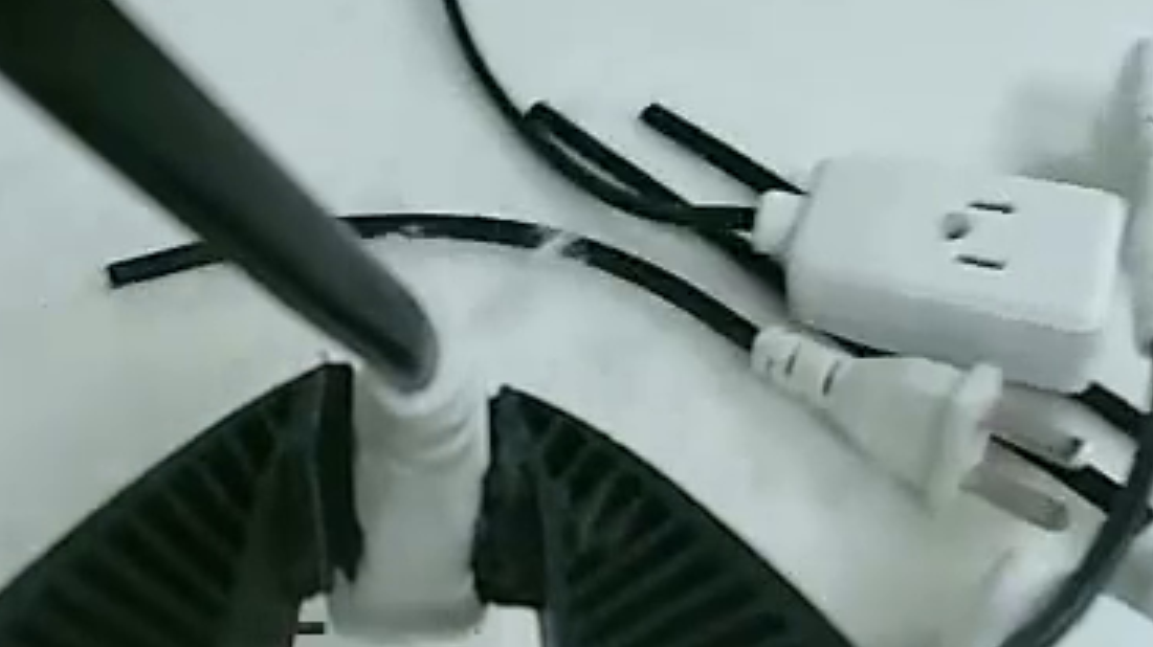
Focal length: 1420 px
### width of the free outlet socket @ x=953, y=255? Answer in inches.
I'd put it at 1.3 inches.

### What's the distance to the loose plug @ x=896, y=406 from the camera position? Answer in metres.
Close to 0.225 metres.

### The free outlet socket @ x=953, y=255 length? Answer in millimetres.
About 56 millimetres.

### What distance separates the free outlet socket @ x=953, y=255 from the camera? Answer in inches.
Around 9.1 inches.

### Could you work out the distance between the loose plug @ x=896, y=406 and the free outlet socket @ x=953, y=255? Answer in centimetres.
2.7 centimetres or so.

